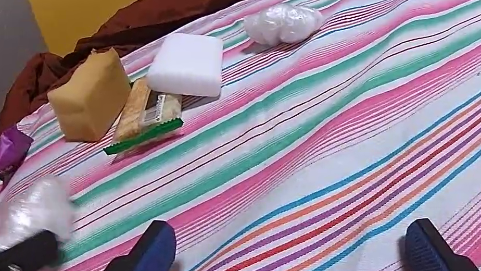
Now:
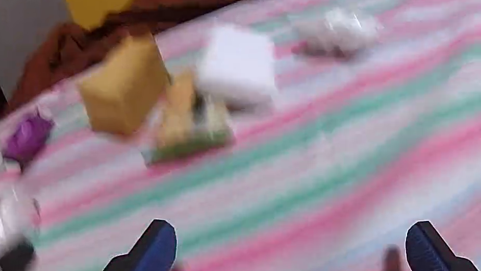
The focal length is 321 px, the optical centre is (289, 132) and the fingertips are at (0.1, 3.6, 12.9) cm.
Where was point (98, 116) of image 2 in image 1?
[67, 123]
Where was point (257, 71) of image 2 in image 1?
[203, 66]
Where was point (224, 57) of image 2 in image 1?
[174, 56]
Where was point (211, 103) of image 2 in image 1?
[164, 100]
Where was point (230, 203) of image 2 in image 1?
[179, 180]
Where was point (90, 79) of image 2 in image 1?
[58, 91]
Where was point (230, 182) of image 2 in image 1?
[179, 162]
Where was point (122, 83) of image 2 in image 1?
[86, 91]
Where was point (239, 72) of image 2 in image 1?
[187, 68]
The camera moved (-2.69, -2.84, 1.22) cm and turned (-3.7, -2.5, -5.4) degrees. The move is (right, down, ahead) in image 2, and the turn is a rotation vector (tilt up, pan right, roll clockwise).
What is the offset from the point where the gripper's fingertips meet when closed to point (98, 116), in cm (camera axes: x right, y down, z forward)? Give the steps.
Same point in image 1: (67, 123)
Lens distortion: too large to triangulate
Depth by eye: about 23.0 cm
Right of the camera: about -15.7 cm
Down from the camera: about -1.4 cm
Offset = (right, down, depth) - fingertips = (-15.7, -1.4, 23.0) - (0.1, 3.6, 12.9) = (-15.8, -5.0, 10.1) cm
Would closing now pinch that exact spot? no
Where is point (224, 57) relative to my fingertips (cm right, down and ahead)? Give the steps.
Same point in image 1: (174, 56)
Lens distortion: too large to triangulate
Depth by eye: about 23.2 cm
Right of the camera: about -4.8 cm
Down from the camera: about -5.7 cm
Offset = (right, down, depth) - fingertips = (-4.8, -5.7, 23.2) - (0.1, 3.6, 12.9) = (-4.9, -9.3, 10.3) cm
Would closing now pinch that exact spot? no
